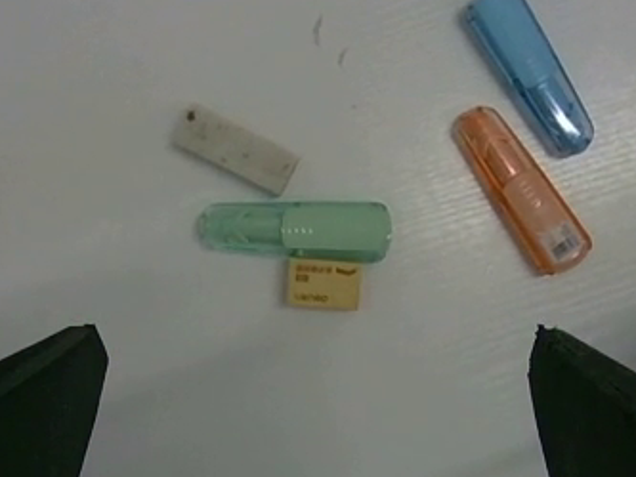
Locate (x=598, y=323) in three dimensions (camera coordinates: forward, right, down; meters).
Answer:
(0.346, 0.132, 0.040)

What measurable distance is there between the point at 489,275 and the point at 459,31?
0.12 metres

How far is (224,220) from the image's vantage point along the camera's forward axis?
0.34 meters

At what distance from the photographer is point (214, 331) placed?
344 mm

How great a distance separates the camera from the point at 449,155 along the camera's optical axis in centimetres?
34.7

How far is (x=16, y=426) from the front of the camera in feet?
0.37

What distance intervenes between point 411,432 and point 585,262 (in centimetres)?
11.4

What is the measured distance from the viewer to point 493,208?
1.137 feet

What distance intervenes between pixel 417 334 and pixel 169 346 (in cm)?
11.4

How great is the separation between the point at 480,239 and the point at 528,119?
61mm

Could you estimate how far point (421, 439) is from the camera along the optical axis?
34.4cm

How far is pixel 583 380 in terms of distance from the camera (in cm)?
11.5

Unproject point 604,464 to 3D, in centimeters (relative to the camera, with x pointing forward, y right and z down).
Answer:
(10.6, 4.1, 3.3)

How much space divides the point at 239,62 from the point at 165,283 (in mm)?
107

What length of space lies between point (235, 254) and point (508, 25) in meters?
0.16

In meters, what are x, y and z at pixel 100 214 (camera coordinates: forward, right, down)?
(0.344, -0.099, -0.011)

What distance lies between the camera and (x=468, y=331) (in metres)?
0.34

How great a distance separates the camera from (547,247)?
335 mm
